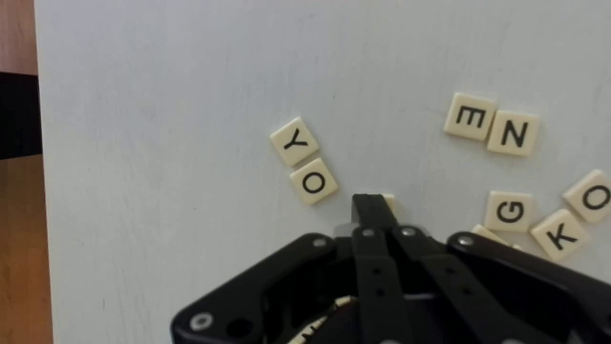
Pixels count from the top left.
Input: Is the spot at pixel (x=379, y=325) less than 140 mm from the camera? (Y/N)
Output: Y
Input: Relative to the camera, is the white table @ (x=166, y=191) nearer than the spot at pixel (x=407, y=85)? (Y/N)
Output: N
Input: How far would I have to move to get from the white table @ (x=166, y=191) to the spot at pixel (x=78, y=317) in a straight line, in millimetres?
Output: Approx. 106 mm
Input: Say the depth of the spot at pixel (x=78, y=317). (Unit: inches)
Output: Approx. 8.6 in
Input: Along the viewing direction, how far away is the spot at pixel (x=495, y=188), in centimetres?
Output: Approx. 16.7 cm
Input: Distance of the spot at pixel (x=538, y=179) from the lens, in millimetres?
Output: Approx. 163 mm
